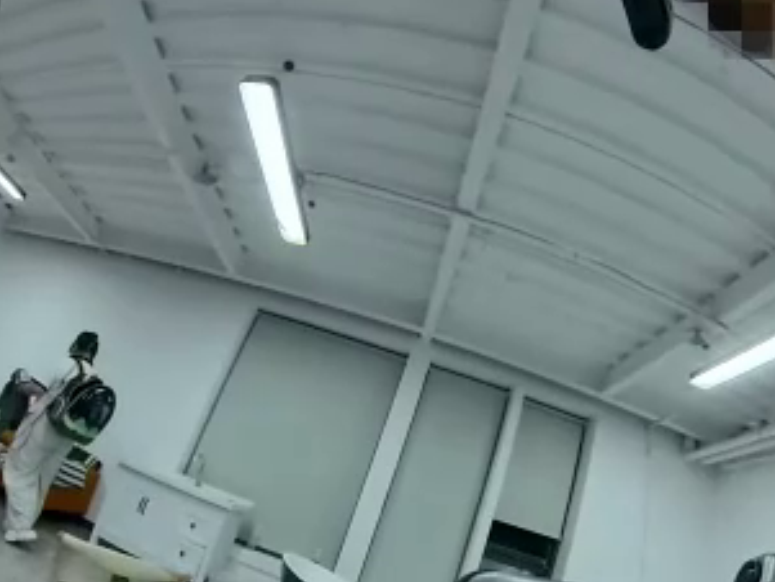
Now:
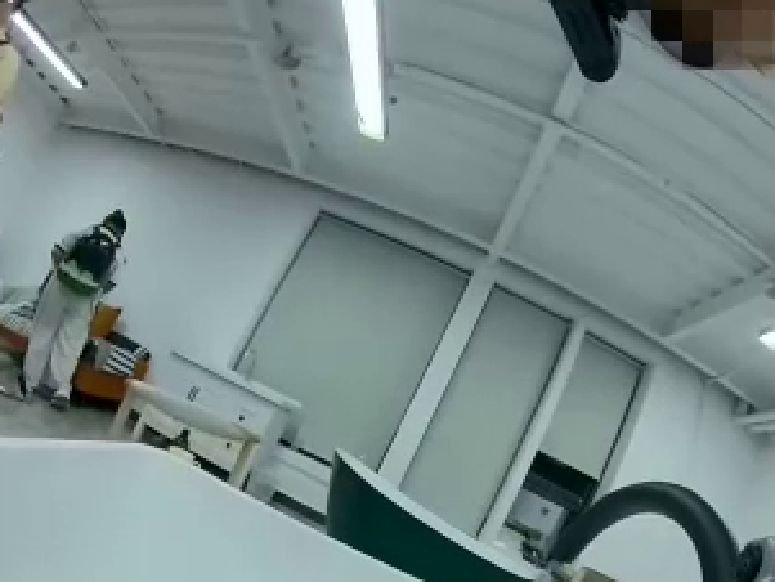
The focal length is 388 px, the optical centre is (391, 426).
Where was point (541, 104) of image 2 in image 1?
[447, 196]
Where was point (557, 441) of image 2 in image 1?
[512, 507]
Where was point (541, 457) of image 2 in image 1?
[498, 525]
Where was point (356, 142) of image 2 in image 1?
[282, 245]
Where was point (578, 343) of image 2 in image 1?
[518, 410]
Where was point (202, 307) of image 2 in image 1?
[148, 413]
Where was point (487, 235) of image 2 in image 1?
[417, 319]
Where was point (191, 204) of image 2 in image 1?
[133, 310]
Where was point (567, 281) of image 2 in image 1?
[499, 353]
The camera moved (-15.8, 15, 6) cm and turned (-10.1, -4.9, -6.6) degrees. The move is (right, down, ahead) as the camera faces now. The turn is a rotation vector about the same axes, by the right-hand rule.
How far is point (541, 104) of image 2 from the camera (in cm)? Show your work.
In image 1: (447, 196)
Lens distortion: too large to triangulate
Depth by eye: about 176.4 cm
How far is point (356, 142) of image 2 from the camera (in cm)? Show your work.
In image 1: (282, 245)
Lens distortion: too large to triangulate
Depth by eye: about 277.1 cm
